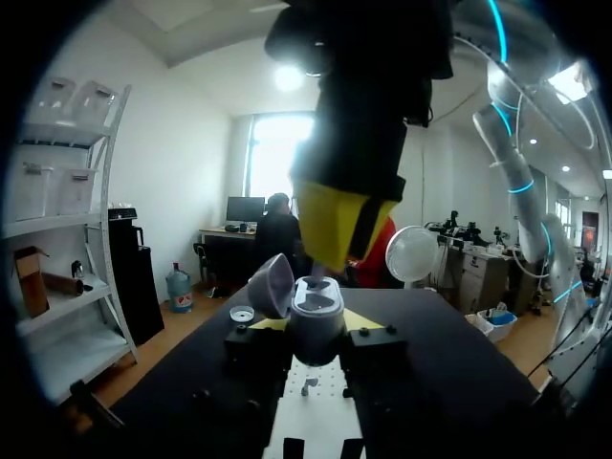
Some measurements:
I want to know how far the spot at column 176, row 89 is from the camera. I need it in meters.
Maybe 1.366 meters.
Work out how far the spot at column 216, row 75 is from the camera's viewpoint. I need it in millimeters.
1527 millimeters from the camera.
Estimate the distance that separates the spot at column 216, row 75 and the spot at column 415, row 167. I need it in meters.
It's about 2.892 meters.
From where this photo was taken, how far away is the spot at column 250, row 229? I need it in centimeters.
Estimated at 240.1 centimeters.
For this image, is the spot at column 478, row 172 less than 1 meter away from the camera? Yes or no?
No.
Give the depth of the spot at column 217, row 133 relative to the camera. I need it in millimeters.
Roughly 2357 millimeters.
